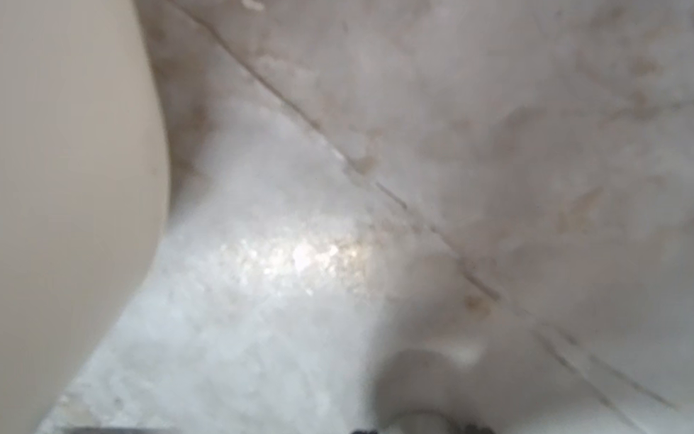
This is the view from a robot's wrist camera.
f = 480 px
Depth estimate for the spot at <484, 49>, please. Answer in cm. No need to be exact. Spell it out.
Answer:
Six centimetres
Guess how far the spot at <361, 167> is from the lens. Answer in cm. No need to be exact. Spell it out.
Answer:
Seven centimetres
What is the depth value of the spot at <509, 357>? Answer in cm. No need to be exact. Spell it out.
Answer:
Nine centimetres
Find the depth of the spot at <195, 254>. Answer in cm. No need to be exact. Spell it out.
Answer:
Nine centimetres
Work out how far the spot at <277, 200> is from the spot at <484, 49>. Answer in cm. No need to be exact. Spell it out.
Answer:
Four centimetres
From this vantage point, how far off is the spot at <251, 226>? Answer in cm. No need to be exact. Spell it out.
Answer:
Nine centimetres
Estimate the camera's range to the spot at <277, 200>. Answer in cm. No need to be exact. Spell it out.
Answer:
Eight centimetres
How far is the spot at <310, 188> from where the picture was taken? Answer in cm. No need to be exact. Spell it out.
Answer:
Eight centimetres
